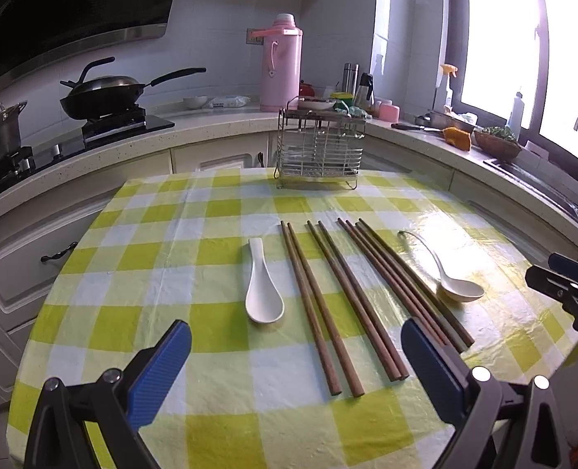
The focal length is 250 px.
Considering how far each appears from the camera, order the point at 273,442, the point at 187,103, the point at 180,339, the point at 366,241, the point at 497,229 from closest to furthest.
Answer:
the point at 180,339 < the point at 273,442 < the point at 366,241 < the point at 497,229 < the point at 187,103

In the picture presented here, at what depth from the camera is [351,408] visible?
0.158m

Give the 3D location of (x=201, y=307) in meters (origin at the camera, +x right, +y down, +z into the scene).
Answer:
(-0.089, 0.072, 0.236)

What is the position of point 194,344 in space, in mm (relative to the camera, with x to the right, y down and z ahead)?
(-85, 97, 199)

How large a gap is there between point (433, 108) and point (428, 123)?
0.171 meters

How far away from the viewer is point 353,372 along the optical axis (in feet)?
0.594

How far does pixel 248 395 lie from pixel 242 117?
0.686 m

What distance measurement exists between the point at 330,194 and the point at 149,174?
0.435m

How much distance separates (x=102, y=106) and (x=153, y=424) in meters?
0.783

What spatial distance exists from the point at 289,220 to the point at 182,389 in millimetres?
277

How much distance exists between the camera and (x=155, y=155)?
0.531 meters

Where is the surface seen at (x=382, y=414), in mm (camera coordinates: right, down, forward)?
(73, 140, 152)

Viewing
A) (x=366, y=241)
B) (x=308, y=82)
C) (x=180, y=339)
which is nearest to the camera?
(x=180, y=339)

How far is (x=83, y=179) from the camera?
1.417ft

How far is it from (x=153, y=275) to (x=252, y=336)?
14.6cm

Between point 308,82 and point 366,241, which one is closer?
point 366,241

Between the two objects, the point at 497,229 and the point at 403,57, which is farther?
the point at 403,57

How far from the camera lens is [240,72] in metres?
1.063

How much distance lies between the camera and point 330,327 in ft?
0.724

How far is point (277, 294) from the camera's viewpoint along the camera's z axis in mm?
244

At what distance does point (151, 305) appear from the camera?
9.09 inches

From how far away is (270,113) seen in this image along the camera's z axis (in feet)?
2.456

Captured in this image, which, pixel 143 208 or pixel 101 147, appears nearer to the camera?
pixel 143 208
